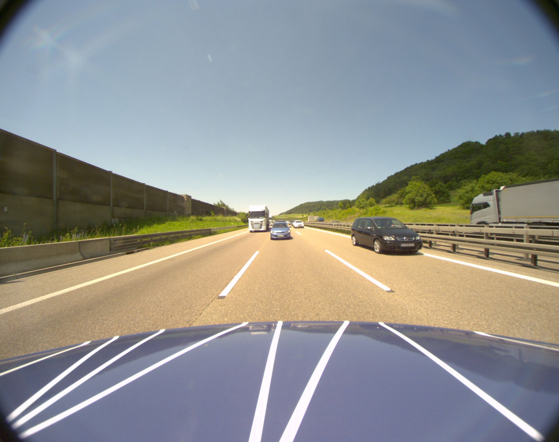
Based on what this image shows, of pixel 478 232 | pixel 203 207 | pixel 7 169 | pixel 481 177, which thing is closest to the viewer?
pixel 478 232

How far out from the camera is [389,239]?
8.42 metres

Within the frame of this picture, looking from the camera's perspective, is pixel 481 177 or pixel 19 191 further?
pixel 481 177

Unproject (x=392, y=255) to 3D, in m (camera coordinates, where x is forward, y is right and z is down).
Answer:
(8.58, 4.90, 1.41)

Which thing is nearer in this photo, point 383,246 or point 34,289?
point 34,289

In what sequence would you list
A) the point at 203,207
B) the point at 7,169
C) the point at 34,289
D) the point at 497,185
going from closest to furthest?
the point at 34,289 → the point at 7,169 → the point at 203,207 → the point at 497,185

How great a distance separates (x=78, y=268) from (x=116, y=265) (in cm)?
127

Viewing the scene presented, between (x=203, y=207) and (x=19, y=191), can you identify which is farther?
(x=203, y=207)

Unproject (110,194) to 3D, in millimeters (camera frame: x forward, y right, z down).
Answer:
(16064, -13911, -2327)

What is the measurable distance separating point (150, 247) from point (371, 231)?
13.0 metres

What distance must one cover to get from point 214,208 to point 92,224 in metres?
33.0

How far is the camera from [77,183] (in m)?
12.8

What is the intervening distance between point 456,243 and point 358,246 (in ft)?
14.9

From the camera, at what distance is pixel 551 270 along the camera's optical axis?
6.02 m

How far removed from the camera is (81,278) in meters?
6.36

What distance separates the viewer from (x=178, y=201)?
2888 centimetres

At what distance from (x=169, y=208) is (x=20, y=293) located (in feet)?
75.7

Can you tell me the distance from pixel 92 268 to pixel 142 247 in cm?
433

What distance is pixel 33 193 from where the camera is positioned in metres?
10.0

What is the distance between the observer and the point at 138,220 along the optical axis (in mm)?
19062

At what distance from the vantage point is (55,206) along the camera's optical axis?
11.3 m

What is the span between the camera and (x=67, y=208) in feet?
39.2

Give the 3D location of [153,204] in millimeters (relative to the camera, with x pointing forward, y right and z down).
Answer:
(22704, -14647, -2212)
